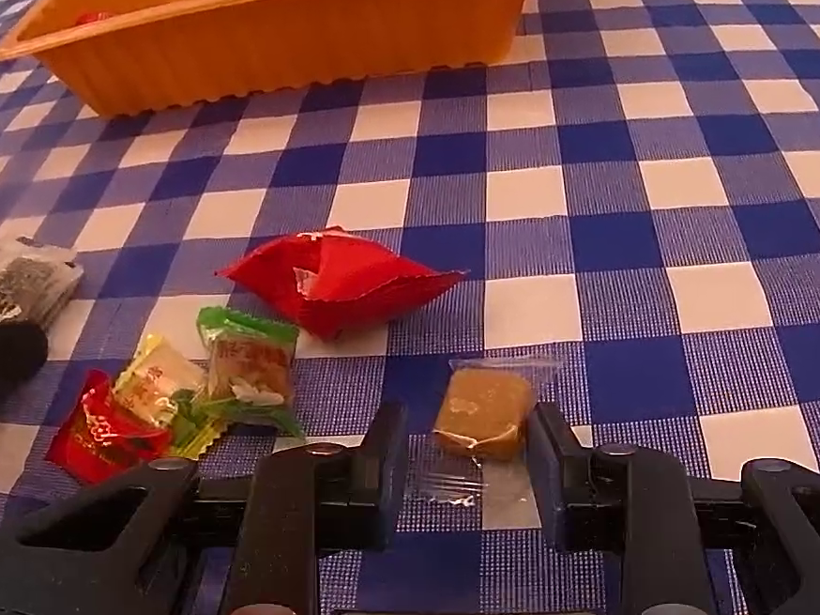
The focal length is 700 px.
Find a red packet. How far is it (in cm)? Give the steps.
Position in the image: (330, 281)
Edge pixels: (319, 336), (354, 236)
Apparent size = √((354 − 319)² + (336 − 236)²) = 106 px
True size ≈ 2.9 cm
Distance = focal length × true size / apparent size = 700 × 2.9 / 106 = 19.2 cm
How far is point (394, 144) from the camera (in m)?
0.277
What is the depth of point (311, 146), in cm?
28.3
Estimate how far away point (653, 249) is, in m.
0.218
